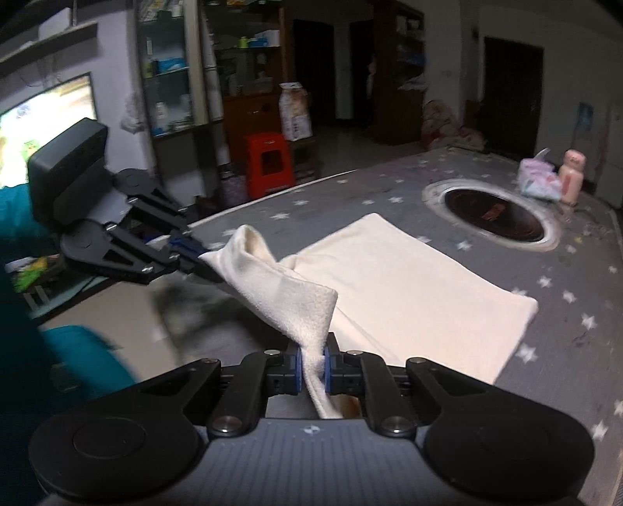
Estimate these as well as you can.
Operator: what is distance of the point at [355, 181] to the camera
Robot: About 61.4 cm
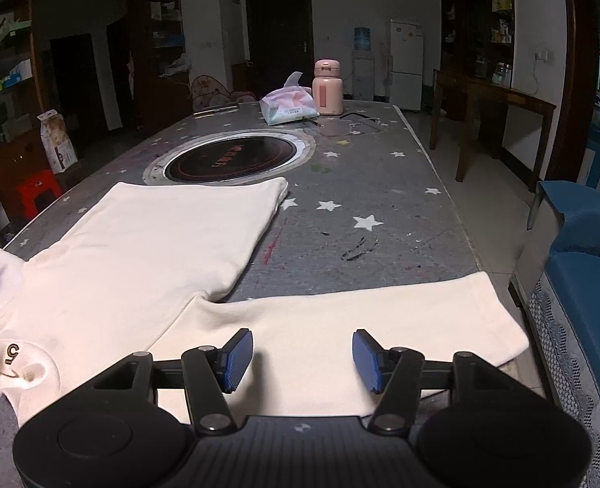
Operator: what is distance of the point at [380, 145] to the camera
Robot: About 50.5 cm
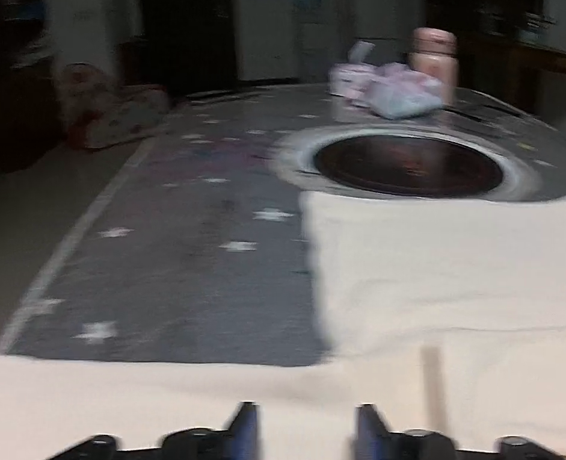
Operator: what is distance of the point at [2, 458] to the camera
Robot: About 15.8 cm
